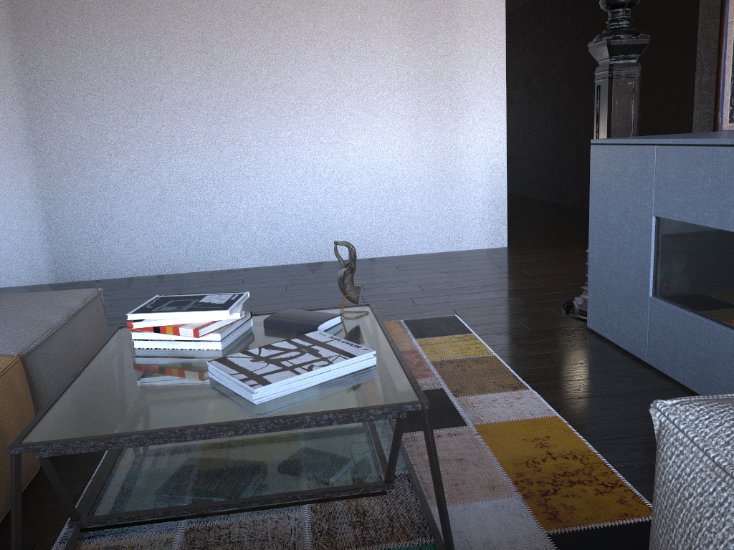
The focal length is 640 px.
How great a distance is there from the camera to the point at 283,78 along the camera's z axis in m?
4.49

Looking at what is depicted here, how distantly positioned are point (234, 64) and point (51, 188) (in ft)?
5.06

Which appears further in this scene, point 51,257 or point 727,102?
point 727,102

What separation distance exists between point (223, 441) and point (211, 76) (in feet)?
11.4

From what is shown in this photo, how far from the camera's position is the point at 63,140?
439 centimetres

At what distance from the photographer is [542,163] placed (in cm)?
788

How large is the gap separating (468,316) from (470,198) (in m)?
1.87

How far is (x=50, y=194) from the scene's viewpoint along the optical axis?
445 centimetres

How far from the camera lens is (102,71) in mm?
4325

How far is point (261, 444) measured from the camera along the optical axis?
1.53m

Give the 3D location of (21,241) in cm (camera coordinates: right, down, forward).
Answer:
(-244, -26, 449)

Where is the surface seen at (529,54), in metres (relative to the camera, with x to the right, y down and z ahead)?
(2.05, -2.84, 8.01)

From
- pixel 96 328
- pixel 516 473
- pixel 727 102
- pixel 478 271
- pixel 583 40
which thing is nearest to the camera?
pixel 516 473

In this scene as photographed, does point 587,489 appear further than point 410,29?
No

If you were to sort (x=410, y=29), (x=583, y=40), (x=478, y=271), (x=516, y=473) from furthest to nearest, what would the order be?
(x=583, y=40), (x=410, y=29), (x=478, y=271), (x=516, y=473)

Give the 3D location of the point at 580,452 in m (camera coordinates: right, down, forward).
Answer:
(0.60, 0.49, 1.78)

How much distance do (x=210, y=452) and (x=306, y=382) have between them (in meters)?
0.37

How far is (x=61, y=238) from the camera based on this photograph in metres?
4.52

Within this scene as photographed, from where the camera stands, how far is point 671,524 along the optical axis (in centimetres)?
54

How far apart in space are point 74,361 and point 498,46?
12.2 ft

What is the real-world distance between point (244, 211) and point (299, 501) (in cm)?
358

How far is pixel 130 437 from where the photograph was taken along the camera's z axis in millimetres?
1139
